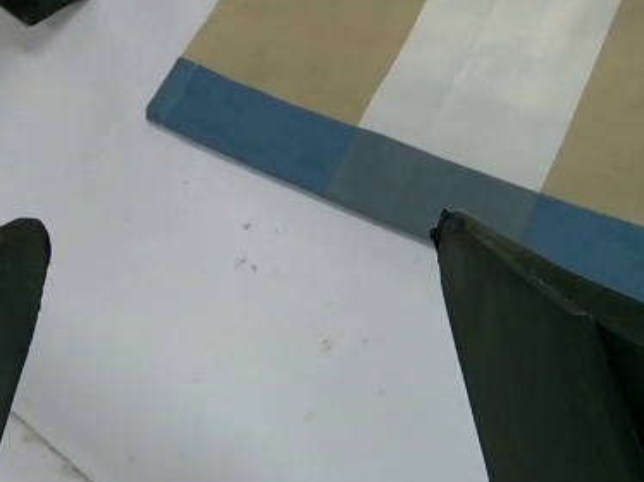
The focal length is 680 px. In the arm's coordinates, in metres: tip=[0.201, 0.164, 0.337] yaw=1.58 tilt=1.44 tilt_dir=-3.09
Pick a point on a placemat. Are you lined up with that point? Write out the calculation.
Placemat: at (546, 40)
Going straight down, the gripper lands at: (437, 437)
Error right in the image ≈ 0.117 m
Error up in the image ≈ 0.258 m
Image right, in the arm's axes = (cos(yaw), sin(yaw)) = (cos(1.58), sin(1.58)) = (-0.009, 1.000)
Image up, in the arm's axes = (-sin(yaw), cos(yaw)) = (-1.000, -0.009)
Move = error right × image right + error up × image up = 0.117 × (-0.009, 1.000) + 0.258 × (-1.000, -0.009) = (-0.259, 0.115) m
Goal = tip + move = (0.201, 0.164) + (-0.259, 0.115) = (-0.058, 0.279) m
Distance to move = √((-0.259)² + 0.115²) = 0.283 m
Lined up (within 0.02 m)? 0.283 ≥ 0.02, so no
